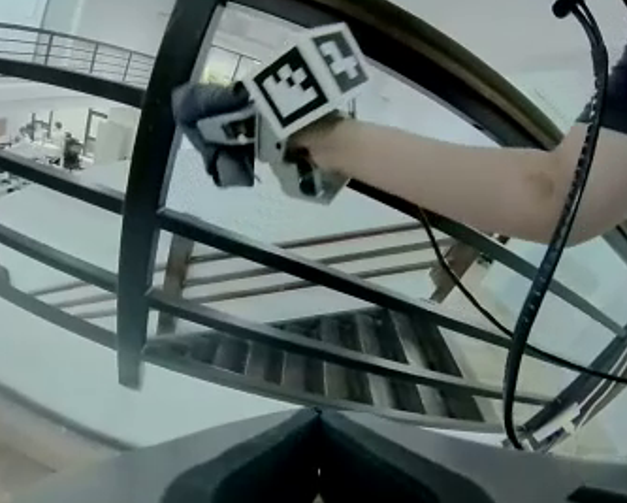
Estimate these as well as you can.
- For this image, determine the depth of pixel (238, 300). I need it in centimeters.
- About 219.4 cm.
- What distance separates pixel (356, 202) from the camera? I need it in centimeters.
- Pixel (356, 202) sits about 191.5 cm away.
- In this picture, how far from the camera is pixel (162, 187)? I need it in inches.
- Roughly 16.4 in from the viewpoint.
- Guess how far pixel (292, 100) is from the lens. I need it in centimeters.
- The depth is 21.9 cm.
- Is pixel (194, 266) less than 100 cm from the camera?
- Nope.
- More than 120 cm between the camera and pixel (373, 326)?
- Yep.
